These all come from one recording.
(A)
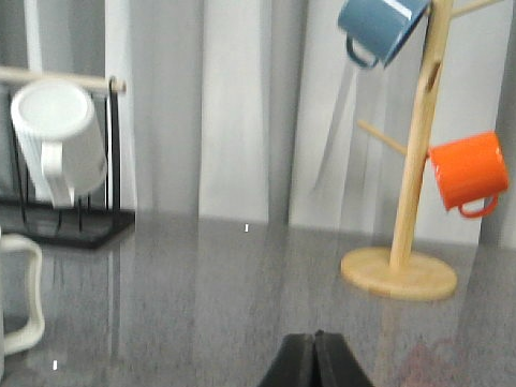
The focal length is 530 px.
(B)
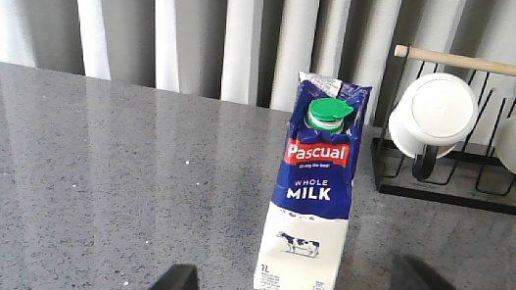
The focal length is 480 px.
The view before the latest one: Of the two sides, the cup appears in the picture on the left.
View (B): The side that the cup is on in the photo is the right.
